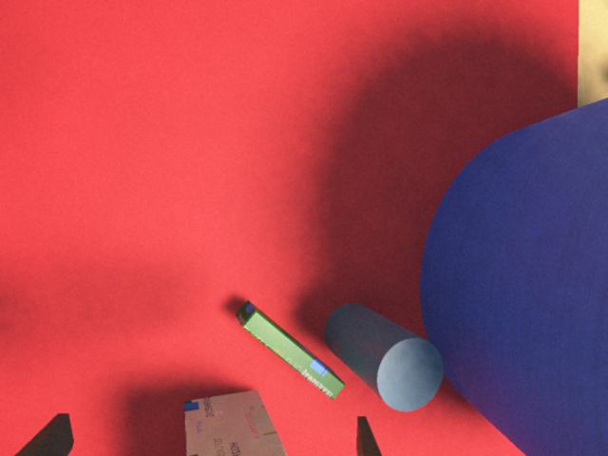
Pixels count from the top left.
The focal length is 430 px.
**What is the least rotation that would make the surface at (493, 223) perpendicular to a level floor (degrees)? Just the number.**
6

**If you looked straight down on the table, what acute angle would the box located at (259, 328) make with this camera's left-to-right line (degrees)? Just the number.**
43

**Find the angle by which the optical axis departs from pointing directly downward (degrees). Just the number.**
18

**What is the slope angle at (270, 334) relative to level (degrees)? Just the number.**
0

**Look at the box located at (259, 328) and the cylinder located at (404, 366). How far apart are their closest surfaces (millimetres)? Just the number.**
8

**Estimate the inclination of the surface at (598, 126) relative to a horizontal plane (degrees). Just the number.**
85

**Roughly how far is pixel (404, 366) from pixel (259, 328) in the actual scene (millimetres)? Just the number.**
75

